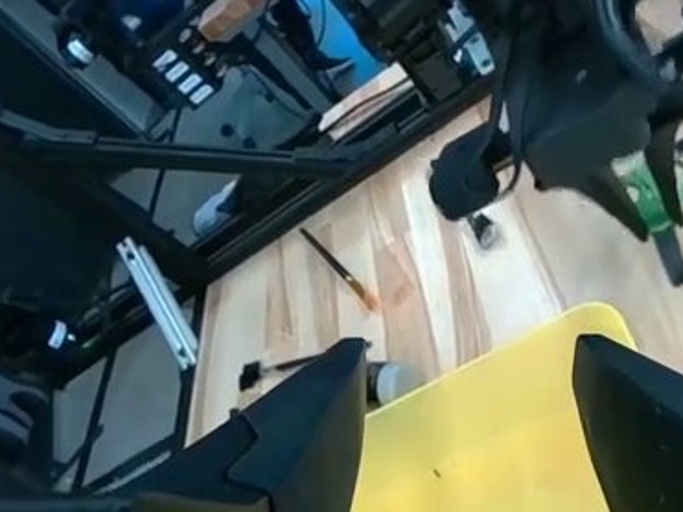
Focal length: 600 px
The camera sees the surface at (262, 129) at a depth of 1929 mm.
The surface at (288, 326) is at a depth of 581 mm.
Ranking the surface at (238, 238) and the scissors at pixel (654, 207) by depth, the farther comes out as the surface at (238, 238).
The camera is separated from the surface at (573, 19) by 243 mm.
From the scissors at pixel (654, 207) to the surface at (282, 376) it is 347 mm.
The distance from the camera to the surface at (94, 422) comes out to 2651 mm.
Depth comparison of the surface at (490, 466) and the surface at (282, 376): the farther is the surface at (282, 376).
